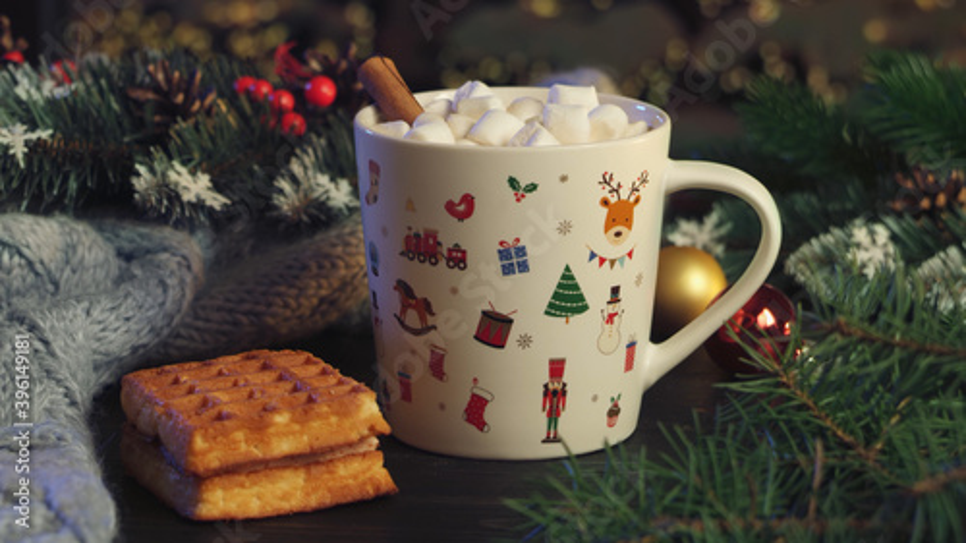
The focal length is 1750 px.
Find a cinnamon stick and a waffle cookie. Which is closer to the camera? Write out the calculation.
Cinnamon stick: at (389, 89), depth ≈ 53.9 cm
Waffle cookie: at (254, 435), depth ≈ 46.8 cm
Comparison: 46.8 < 53.9
Closer to the camera: waffle cookie
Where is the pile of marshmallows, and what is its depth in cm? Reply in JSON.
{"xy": [516, 118], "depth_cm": 51.8}
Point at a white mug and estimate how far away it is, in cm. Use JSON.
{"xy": [530, 285], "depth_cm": 49.7}
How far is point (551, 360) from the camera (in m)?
0.51
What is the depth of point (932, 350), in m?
0.41
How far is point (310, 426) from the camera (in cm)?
47.5
